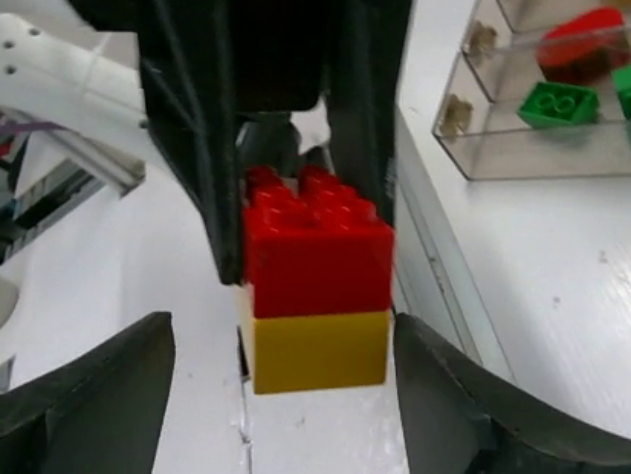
**Question:** Point to the tray.
**Answer:** 523,150

**Question:** How far off is the spot at 604,233 from the spot at 523,69?
**Answer:** about 176 mm

**Question:** Please report the distance between the lens and the spot at 607,207.
**Answer:** about 407 mm

